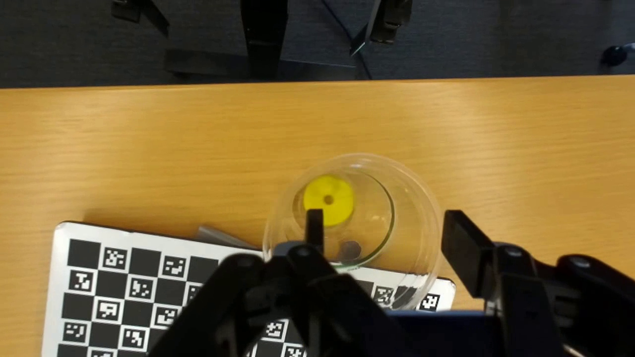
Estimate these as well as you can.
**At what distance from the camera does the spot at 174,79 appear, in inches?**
45.7 in

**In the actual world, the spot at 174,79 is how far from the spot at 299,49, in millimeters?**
410 mm

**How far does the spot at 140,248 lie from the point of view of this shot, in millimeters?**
256 mm

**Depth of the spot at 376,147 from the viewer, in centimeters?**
29.2 cm

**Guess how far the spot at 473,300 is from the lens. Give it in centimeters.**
32.0 cm

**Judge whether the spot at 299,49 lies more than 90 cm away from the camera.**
Yes

